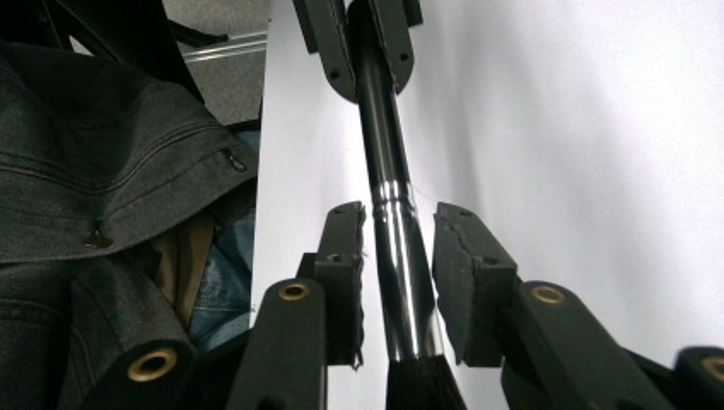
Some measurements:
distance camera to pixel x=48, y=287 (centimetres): 22.3
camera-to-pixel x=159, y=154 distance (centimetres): 29.7
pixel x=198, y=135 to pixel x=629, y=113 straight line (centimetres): 30.2
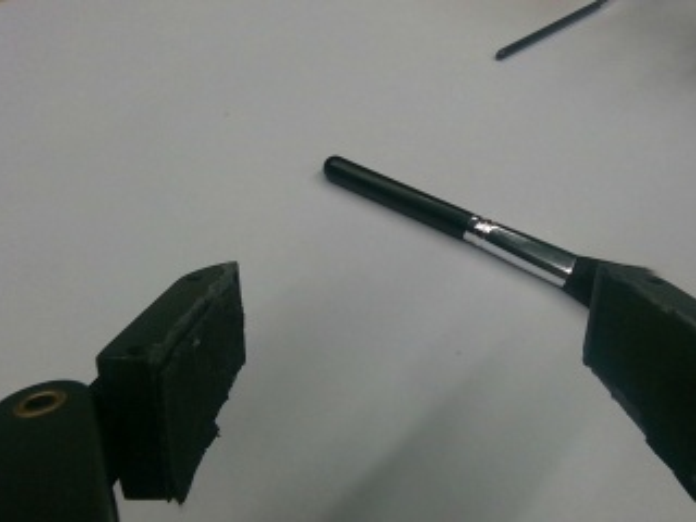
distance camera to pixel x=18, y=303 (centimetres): 19.1
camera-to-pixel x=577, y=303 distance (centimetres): 18.9
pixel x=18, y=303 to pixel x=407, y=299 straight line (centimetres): 15.3
